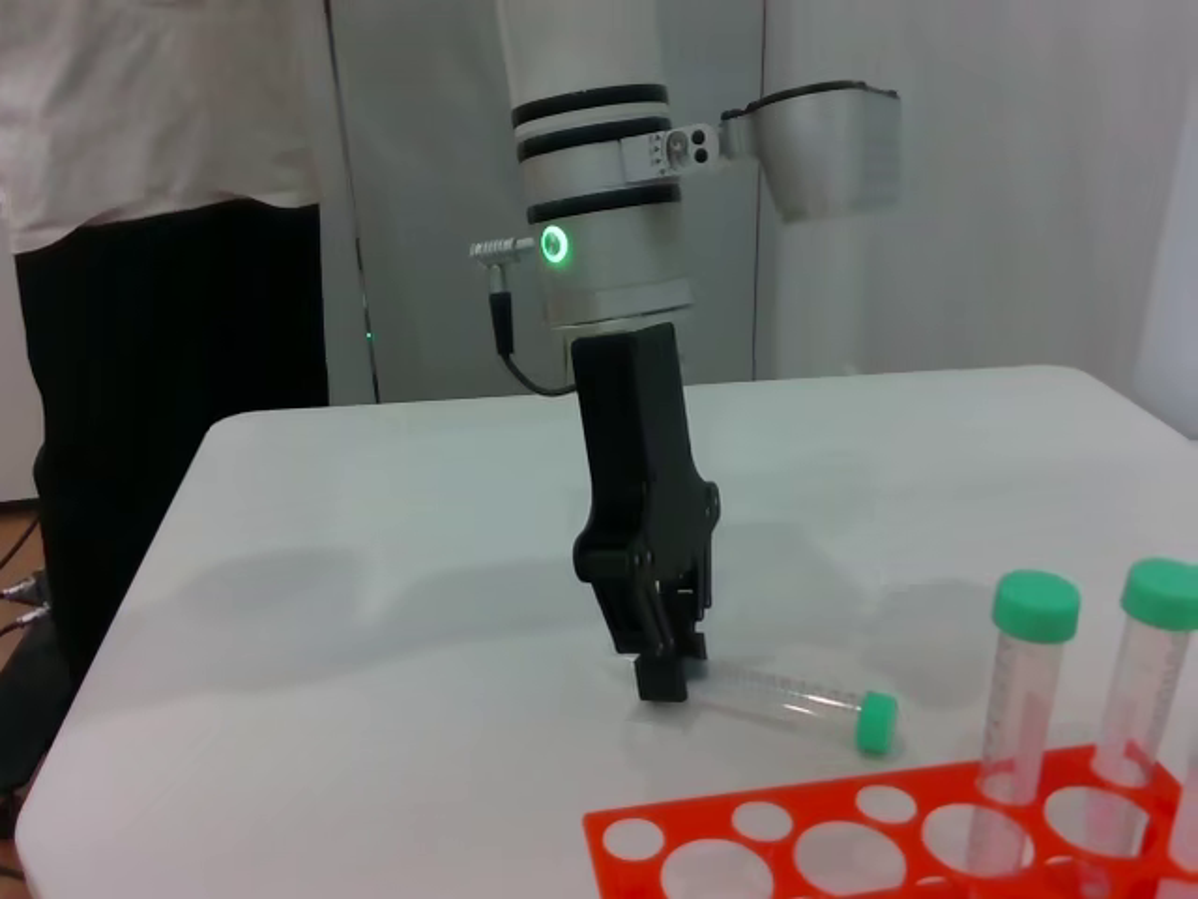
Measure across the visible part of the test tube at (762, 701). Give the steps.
Actual span ≈ 8.3 cm
Opposite edges: (690, 687), (896, 728)
Span in pixels = √((896 − 690)² + (728 − 687)²) = 210 px
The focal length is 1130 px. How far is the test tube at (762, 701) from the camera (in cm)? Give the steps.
Depth = focal length × actual span / span in pixels = 1130 × 8.3 / 210 = 44.7 cm
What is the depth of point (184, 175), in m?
1.075
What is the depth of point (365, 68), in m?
1.662
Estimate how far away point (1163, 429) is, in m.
0.731
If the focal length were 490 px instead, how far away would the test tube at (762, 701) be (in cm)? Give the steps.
Depth = focal length × actual span / span in pixels = 490 × 8.3 / 210 = 19.4 cm
